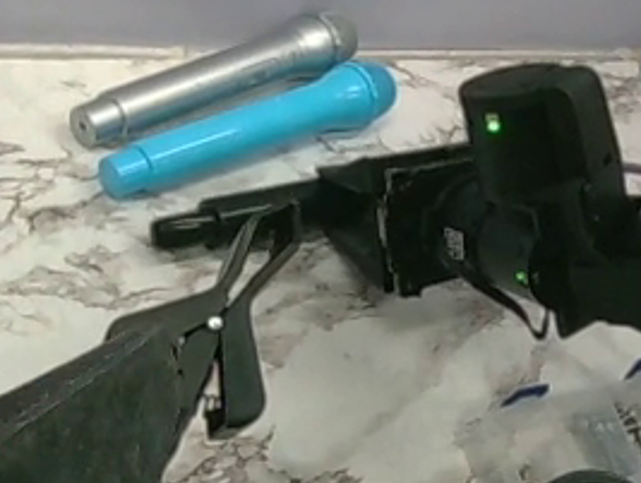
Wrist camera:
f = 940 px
In this picture, how far from the camera is the spot at pixel <226, 332>? A rough figure will do.
0.30 m
In this picture, how far from the camera is the spot at pixel <416, 313>? A rough figure will do.
0.64 m
In this picture, how far from the camera is the spot at pixel <265, 121>? A rough figure will do.
0.64 m
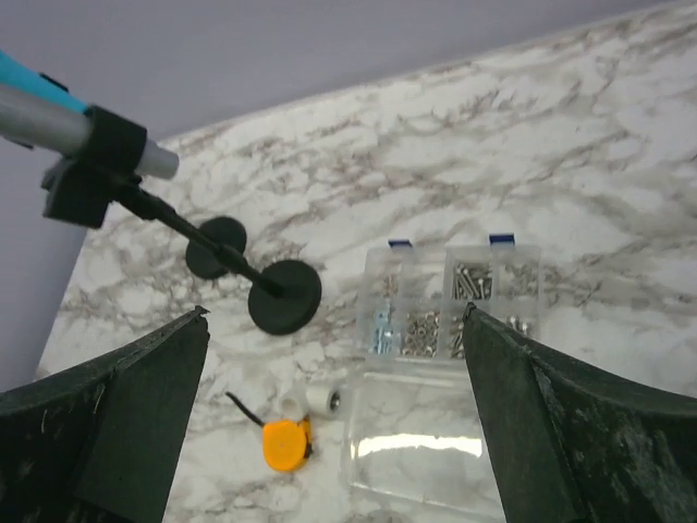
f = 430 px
In this picture, how far from the camera is the spot at pixel <487, 359>? A rough figure will do.
0.12 m
In this picture, how far from the camera is the spot at pixel <92, 474>? A rough figure will do.
0.08 m
In this picture, how far from the camera is the spot at pixel <545, 489>? A rough figure will do.
0.09 m
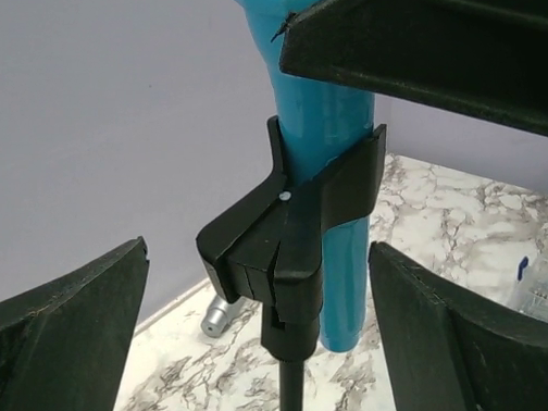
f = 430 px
In this picture, how far from the camera is the spot at pixel <525, 324>? A rough figure will do.
0.08 m
In this picture, how far from the camera is the spot at pixel <521, 38>? A rough figure will do.
0.10 m
In this picture, how far from the camera is the spot at pixel <320, 77>? A rough figure will do.
0.11 m
